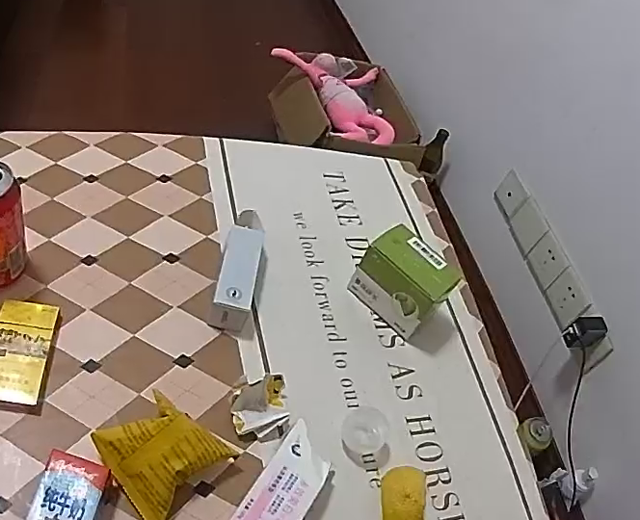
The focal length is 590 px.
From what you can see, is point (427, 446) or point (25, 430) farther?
point (427, 446)

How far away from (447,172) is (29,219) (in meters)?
1.030

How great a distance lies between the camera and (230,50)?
1722 mm

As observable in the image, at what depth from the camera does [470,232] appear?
1290 mm

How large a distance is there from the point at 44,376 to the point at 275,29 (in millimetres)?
1682

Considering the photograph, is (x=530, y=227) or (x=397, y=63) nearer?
(x=530, y=227)

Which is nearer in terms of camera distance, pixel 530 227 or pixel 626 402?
pixel 626 402

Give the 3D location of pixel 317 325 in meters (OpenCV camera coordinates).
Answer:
(-0.002, 0.064, 0.574)

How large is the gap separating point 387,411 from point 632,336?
1.855 feet

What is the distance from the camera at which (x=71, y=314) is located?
502 millimetres

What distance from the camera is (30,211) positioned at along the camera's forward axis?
56.5 centimetres

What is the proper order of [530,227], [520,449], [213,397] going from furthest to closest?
1. [530,227]
2. [520,449]
3. [213,397]

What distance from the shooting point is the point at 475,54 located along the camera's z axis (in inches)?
50.37

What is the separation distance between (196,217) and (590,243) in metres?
0.696

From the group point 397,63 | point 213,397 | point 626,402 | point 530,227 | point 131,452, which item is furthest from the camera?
point 397,63

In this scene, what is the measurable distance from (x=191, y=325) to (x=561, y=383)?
761mm

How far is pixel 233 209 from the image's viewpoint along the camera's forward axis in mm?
646

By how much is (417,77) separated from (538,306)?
0.732 metres

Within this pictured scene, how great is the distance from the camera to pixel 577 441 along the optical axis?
0.962 meters

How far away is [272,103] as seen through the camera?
1.436 m

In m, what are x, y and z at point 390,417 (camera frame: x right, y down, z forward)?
(0.065, 0.145, 0.528)

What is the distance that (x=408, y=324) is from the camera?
0.583 meters

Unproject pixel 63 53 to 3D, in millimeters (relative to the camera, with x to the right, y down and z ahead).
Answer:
(-721, -607, 1496)
